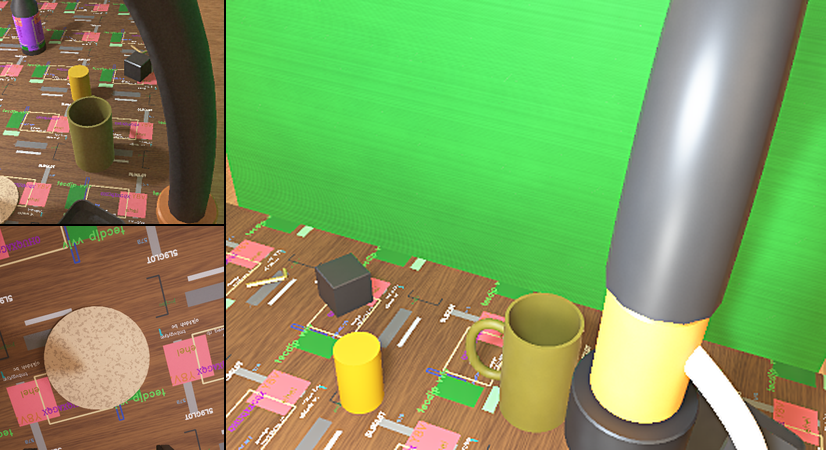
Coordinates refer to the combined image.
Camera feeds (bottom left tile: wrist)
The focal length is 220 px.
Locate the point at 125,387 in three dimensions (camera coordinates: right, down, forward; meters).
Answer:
(0.013, 0.048, 0.213)

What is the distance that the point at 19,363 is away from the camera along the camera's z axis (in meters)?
0.21

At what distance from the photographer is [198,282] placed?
0.20 metres

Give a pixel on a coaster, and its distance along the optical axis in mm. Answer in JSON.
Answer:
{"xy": [96, 357], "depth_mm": 209}

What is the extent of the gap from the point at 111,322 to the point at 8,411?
136mm

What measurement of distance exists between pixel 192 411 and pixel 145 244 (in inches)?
6.68

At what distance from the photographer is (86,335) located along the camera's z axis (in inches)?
8.13

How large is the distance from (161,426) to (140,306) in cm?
12.3

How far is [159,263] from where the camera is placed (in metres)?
0.20

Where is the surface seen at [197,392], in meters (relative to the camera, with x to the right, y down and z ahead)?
(0.085, 0.054, 0.217)

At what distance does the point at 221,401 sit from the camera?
0.717ft

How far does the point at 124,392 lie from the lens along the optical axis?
21.3cm

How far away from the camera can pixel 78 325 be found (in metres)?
0.20

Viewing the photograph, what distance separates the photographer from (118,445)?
0.23 m

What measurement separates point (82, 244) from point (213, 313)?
0.14 m
